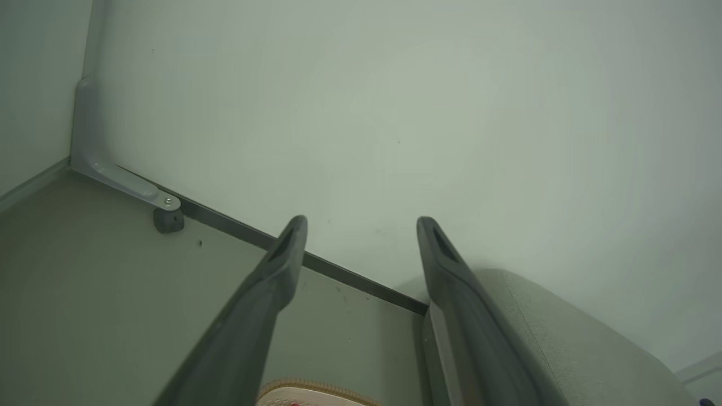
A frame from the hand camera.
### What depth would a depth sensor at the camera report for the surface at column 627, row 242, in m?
0.715

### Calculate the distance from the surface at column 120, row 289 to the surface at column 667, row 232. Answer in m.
1.283

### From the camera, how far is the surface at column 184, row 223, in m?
0.634

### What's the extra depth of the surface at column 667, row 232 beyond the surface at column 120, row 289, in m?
0.221

